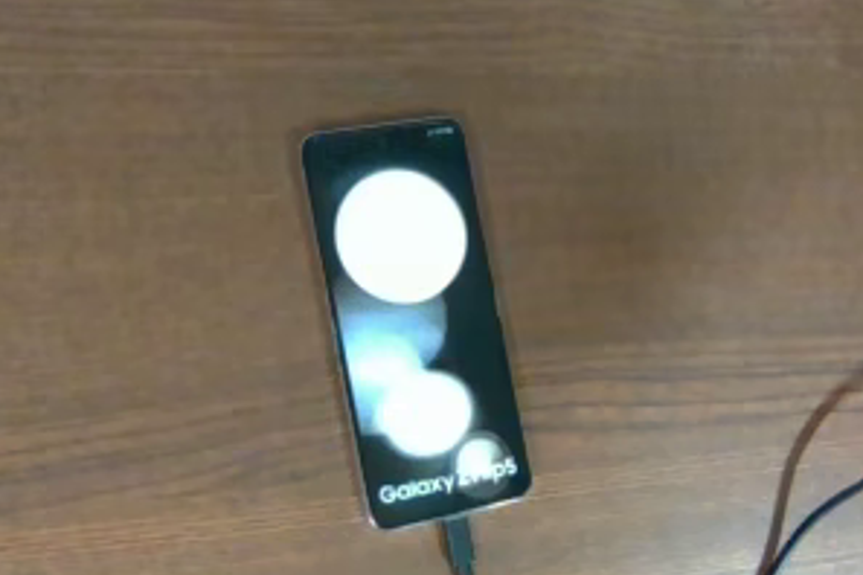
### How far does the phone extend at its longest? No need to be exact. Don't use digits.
Seventeen centimetres

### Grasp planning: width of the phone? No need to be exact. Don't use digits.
Seven centimetres

